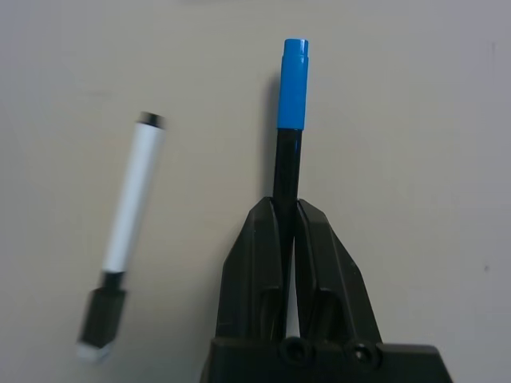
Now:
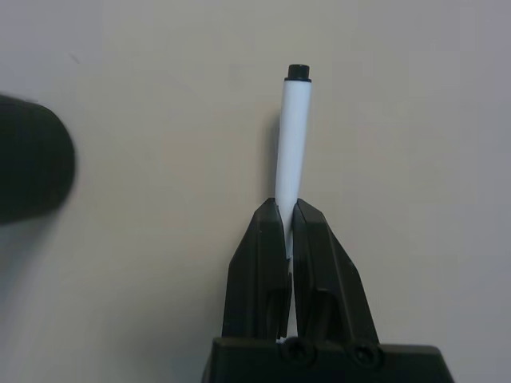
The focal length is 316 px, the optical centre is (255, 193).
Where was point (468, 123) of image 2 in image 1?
hidden
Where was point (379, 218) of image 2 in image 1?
[217, 248]
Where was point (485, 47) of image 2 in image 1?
[312, 113]
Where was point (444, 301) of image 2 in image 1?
hidden
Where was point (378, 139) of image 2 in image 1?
[222, 178]
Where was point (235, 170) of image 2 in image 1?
[104, 189]
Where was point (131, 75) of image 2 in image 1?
[30, 93]
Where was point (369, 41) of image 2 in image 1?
[224, 94]
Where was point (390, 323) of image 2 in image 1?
hidden
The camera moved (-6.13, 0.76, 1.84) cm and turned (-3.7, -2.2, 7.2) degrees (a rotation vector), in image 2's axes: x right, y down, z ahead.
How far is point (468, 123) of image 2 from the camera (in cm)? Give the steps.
In image 1: hidden, so can't triangulate
Depth by eye ≈ 12.1 cm
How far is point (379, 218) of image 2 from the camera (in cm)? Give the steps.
In image 1: (217, 248)
Lens distortion: small
Corrected for the turn = (217, 248) rotated by (3.7, 2.2, -7.2) degrees = (235, 231)
Disparity in x = 235 - 379 = -144 px
Pixels from centre = 235 - 255 = -20 px
Depth = (focal length * move right - pixels from centre * move ahead) / disparity = (316 * (-6.13) - (-20) * 1.84) / (-144) = (-1937.08 - (-36.8)) / (-144) = -1900.28 / (-144) = 13.2 cm
